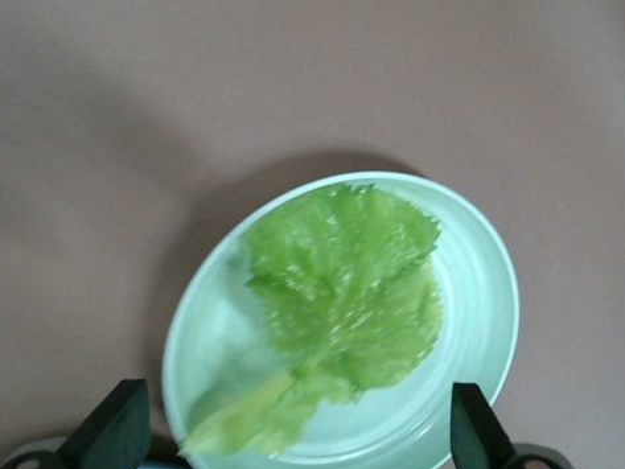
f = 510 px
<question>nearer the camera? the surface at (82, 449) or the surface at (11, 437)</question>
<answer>The surface at (82, 449).</answer>
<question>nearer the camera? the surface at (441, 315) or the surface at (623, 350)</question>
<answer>The surface at (441, 315).</answer>
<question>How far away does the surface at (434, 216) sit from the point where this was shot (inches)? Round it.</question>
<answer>~11 inches.</answer>
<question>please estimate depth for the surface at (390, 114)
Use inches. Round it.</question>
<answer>~11 inches.</answer>
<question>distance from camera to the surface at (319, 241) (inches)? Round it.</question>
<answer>~10 inches.</answer>
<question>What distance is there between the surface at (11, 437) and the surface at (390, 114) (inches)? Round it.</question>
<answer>~10 inches.</answer>
